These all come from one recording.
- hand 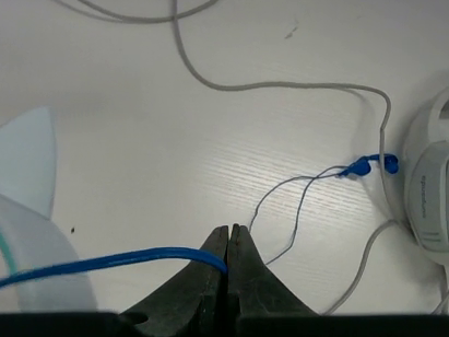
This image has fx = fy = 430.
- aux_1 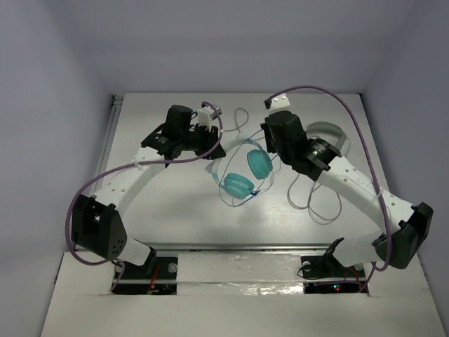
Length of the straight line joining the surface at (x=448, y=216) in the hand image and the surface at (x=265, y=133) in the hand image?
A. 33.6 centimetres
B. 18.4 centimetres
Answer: B
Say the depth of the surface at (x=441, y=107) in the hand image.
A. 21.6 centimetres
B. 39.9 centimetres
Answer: B
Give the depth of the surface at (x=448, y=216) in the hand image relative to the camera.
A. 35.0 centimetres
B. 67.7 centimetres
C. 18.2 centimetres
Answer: A
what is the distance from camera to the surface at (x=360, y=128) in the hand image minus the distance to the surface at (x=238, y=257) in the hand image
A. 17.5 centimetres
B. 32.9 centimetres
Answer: B
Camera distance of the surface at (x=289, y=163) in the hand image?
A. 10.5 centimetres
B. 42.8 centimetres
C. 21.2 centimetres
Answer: B
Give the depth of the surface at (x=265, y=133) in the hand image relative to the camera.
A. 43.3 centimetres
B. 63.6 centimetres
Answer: A
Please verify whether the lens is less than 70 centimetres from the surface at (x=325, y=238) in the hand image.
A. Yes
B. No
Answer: A
